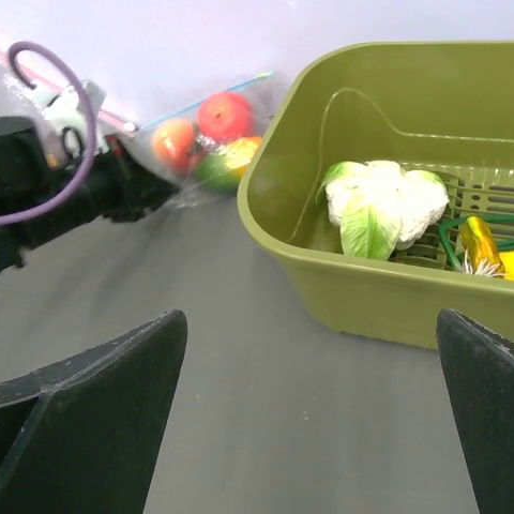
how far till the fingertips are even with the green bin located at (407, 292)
8.6 cm ahead.
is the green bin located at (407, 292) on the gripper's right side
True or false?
True
